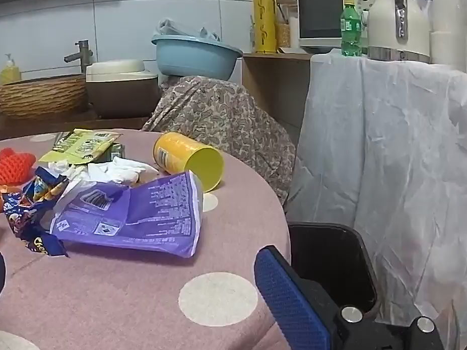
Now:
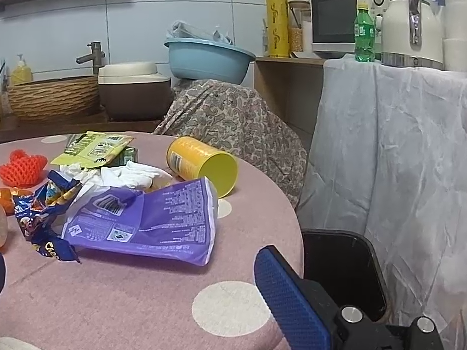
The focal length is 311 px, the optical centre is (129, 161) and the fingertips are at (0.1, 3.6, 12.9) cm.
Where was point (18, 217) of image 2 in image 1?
[7, 214]
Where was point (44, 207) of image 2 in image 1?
[32, 203]
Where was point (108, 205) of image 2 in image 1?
[95, 200]
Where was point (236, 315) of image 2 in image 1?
[222, 305]
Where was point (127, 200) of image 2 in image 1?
[113, 195]
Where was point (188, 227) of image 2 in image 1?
[174, 220]
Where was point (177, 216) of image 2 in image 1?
[163, 210]
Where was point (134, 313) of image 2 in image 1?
[121, 305]
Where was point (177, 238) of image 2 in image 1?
[163, 231]
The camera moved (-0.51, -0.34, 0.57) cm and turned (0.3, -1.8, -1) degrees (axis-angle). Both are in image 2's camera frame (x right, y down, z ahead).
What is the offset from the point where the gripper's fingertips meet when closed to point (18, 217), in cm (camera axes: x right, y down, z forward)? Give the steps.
Same point in image 1: (7, 214)
Lens distortion: small
Without the rotation = (7, 214) rotated by (-0.3, 1.8, 1) degrees = (17, 213)
Disparity in y = 213 - 217 = -4 px, too small to triangulate
Estimated depth ≈ 35.3 cm
Right of the camera ≈ -13.3 cm
Down from the camera ≈ 6.8 cm
From the fingertips = (right, down, depth) - fingertips = (-13.3, 6.8, 35.3) - (0.1, 3.6, 12.9) = (-13.4, 3.2, 22.4) cm
Would the fingertips close on that exact spot? no
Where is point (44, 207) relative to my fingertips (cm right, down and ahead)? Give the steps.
Same point in image 1: (32, 203)
Lens distortion: small
Without the rotation = (32, 203) rotated by (-0.3, 1.8, 1) degrees = (42, 203)
Disparity in y = 203 - 207 = -4 px, too small to triangulate
Estimated depth ≈ 33.3 cm
Right of the camera ≈ -9.4 cm
Down from the camera ≈ 5.1 cm
From the fingertips = (right, down, depth) - fingertips = (-9.4, 5.1, 33.3) - (0.1, 3.6, 12.9) = (-9.5, 1.5, 20.4) cm
Would the fingertips close on that exact spot? no
